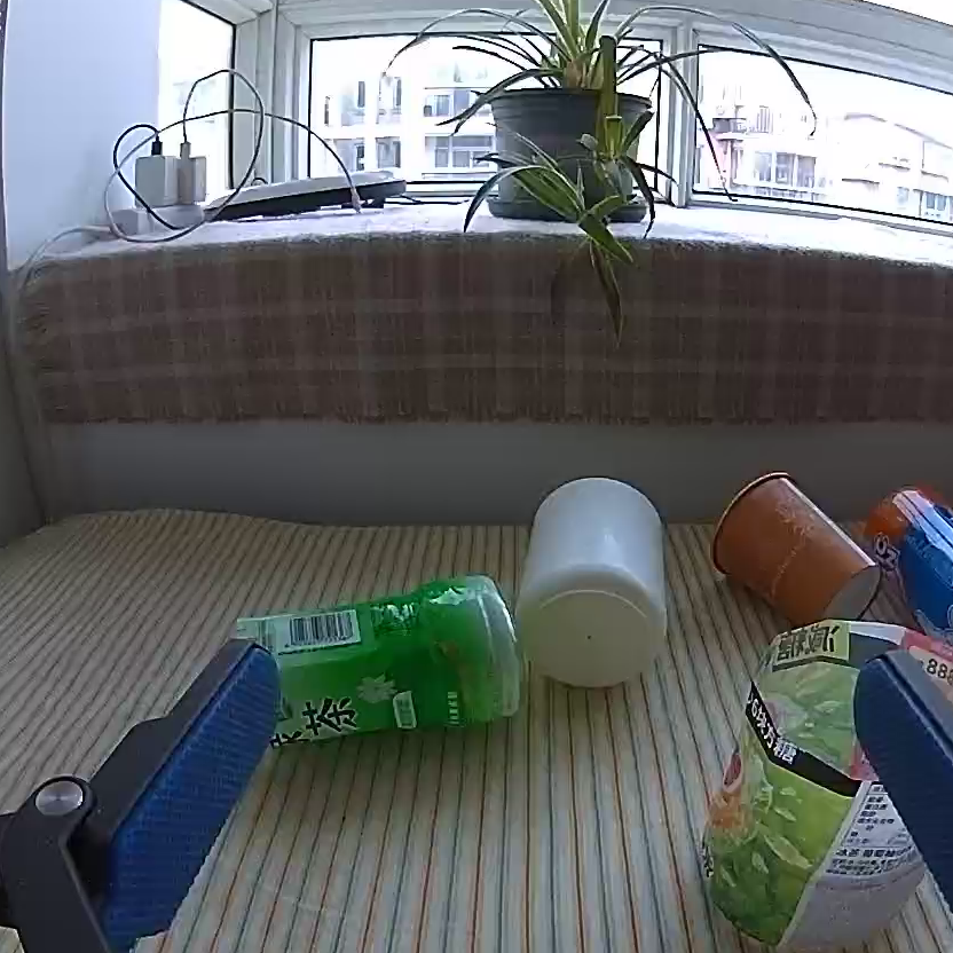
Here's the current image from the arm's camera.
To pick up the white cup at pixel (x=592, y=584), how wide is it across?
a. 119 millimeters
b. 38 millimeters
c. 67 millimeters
c. 67 millimeters
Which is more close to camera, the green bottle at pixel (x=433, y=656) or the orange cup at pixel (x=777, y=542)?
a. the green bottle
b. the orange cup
a. the green bottle
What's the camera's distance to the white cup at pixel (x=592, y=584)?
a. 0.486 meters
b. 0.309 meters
b. 0.309 meters
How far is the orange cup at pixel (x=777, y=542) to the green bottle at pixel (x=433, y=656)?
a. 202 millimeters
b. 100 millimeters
a. 202 millimeters
